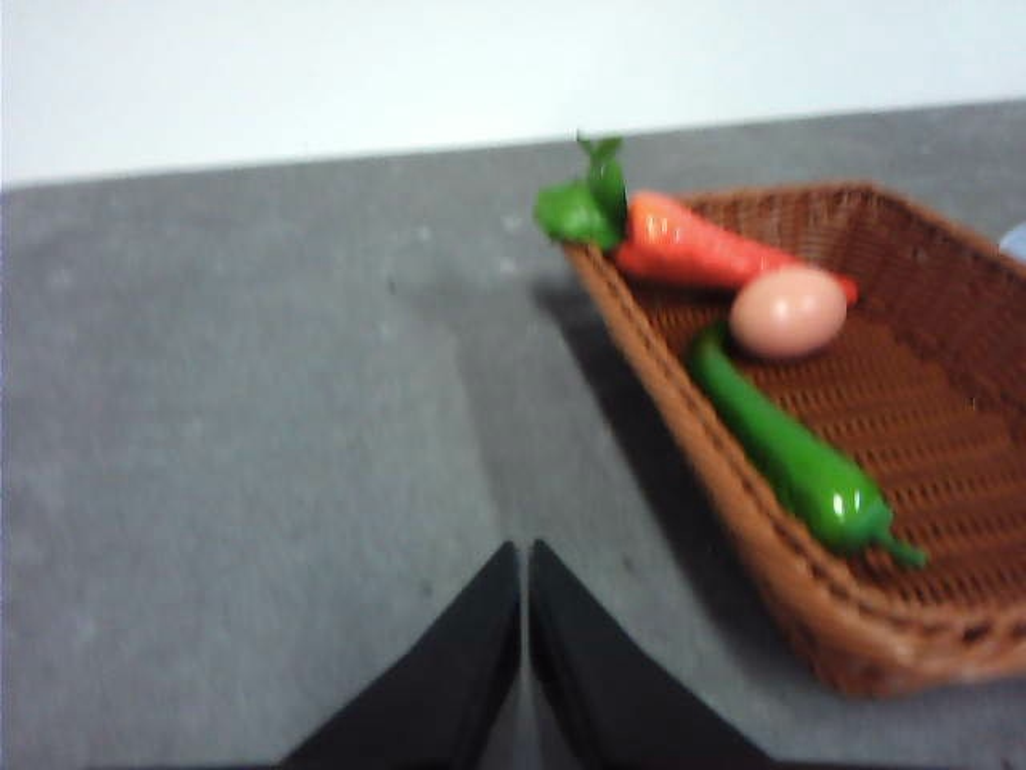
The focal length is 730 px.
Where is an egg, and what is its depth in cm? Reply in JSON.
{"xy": [786, 312], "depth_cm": 34.6}
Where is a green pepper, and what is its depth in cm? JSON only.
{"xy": [786, 448], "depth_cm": 27.0}
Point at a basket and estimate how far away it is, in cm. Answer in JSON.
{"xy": [836, 618], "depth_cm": 17.9}
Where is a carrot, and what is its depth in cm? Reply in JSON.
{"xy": [704, 249], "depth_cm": 37.1}
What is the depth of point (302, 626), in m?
0.26
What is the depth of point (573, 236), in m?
0.37
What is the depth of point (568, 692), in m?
0.08
